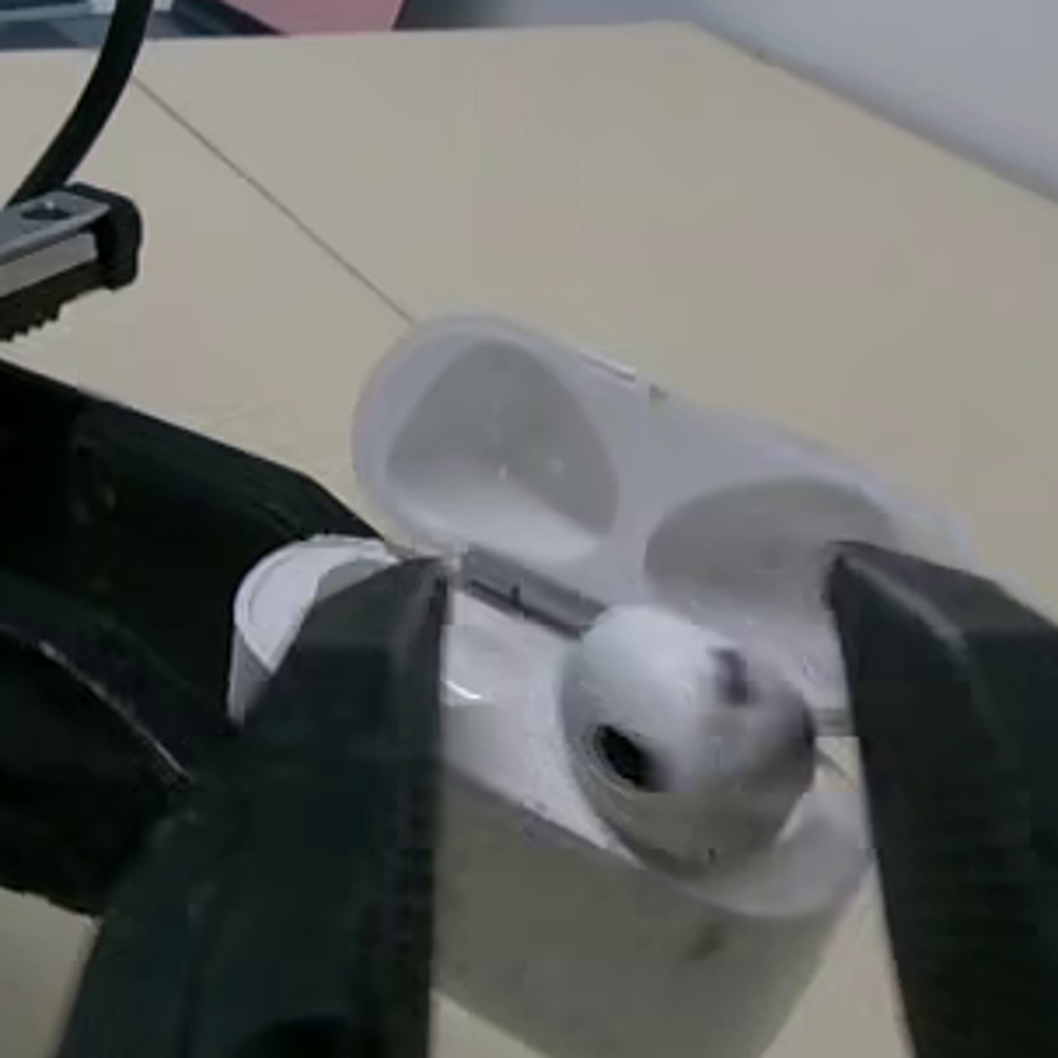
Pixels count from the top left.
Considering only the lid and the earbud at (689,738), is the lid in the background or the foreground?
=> the background
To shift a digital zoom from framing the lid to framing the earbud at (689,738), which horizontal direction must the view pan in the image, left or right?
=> right
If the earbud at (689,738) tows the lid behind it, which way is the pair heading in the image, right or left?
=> right
